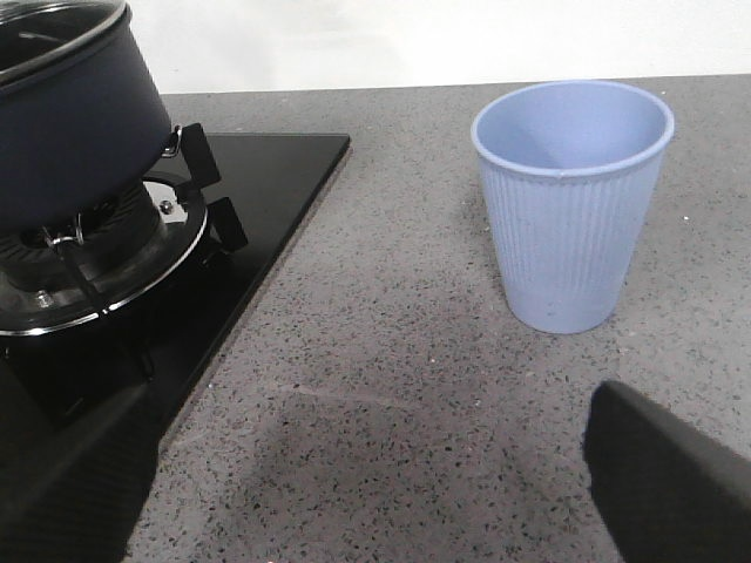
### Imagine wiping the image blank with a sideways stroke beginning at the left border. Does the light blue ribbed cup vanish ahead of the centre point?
No.

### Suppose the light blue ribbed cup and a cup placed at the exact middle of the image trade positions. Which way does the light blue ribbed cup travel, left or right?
Left.

